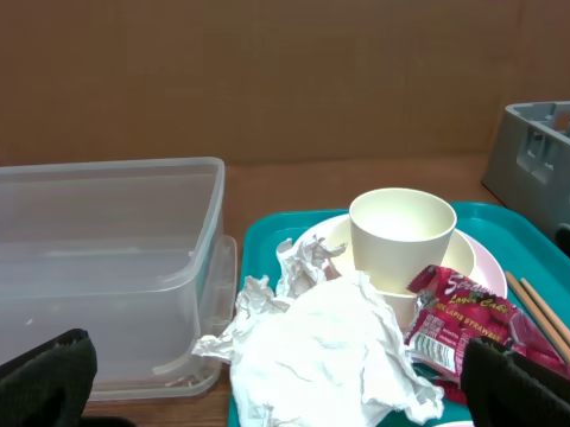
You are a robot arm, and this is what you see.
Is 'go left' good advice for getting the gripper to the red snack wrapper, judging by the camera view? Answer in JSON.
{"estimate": "no"}

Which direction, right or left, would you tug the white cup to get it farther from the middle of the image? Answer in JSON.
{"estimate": "right"}

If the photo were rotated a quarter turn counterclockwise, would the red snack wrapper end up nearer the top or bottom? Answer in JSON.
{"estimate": "top"}

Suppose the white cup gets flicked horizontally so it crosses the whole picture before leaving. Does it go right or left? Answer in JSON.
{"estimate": "left"}

